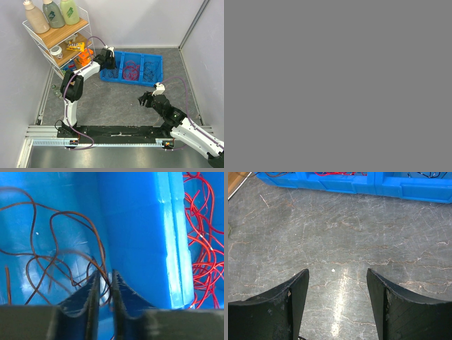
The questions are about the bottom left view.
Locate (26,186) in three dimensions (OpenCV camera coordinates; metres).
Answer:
(-0.088, -0.072, 0.180)

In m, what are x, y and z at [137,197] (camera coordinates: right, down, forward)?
(0.019, -0.044, 0.134)

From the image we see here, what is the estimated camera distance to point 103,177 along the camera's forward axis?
0.599 feet

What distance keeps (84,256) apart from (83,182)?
0.277 feet

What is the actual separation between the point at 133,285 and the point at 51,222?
0.110m

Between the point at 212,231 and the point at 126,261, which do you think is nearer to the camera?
the point at 126,261

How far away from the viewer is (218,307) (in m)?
0.230

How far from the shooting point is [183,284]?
129 mm

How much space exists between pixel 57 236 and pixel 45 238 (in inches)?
0.50

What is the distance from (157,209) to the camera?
11.7 cm

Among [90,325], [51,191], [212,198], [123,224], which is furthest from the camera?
[212,198]

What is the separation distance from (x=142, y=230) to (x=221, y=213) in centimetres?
16.0

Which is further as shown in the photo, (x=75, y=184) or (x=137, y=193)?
(x=75, y=184)

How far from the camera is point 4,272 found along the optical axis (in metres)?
0.182

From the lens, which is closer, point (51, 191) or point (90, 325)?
point (90, 325)

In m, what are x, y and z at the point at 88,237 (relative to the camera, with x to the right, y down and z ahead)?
(-0.028, -0.021, 0.210)

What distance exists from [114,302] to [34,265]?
137mm

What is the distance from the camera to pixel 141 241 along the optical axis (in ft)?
0.475

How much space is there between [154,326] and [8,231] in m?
0.190

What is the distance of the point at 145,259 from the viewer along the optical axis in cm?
14.5

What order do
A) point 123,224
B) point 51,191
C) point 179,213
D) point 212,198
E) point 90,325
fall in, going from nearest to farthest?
point 90,325 < point 179,213 < point 123,224 < point 51,191 < point 212,198

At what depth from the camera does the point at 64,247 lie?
0.202 m

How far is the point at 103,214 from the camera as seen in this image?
0.207m
